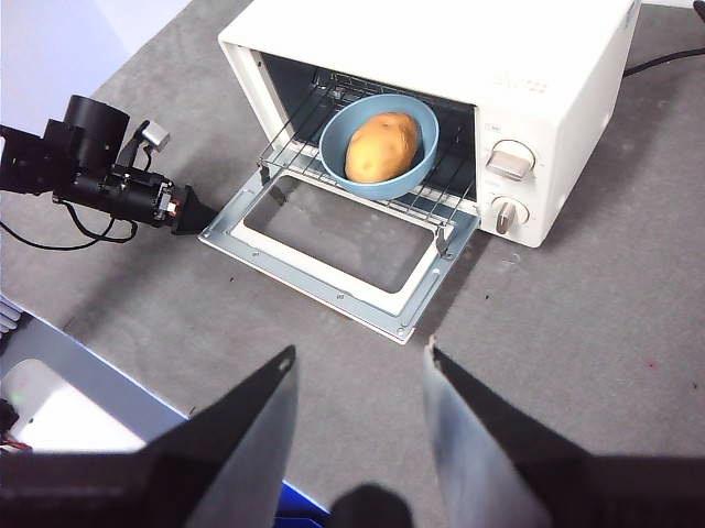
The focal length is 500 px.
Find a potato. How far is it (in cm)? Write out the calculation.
Pixel: (382, 145)
Edges: (348, 147), (416, 147)
Size in the image = 416 - 348 = 68 px
True size ≈ 6.8 cm
Depth = focal length * true size / size in the image = 500 * 6.8 / 68 = 50.0 cm
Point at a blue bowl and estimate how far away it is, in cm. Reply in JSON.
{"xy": [350, 118], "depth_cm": 52.1}
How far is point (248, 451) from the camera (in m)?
0.087
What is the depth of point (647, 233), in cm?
52.1
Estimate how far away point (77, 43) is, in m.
1.271
